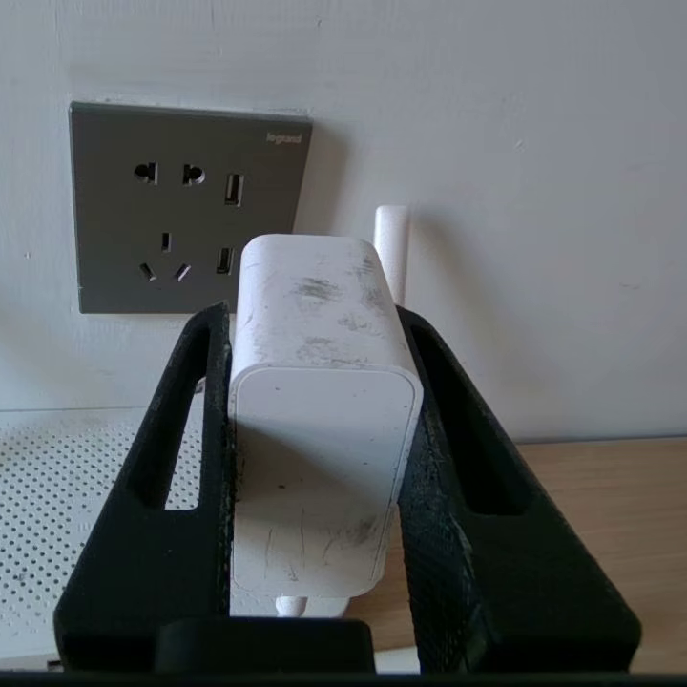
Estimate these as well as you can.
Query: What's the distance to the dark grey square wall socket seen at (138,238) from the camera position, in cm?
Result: 25.5 centimeters
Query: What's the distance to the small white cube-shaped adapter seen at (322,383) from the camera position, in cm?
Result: 9.2 centimeters
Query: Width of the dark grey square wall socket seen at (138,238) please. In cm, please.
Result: 8.9 centimeters
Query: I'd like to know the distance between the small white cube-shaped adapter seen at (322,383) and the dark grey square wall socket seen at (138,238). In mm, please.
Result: 180 millimeters
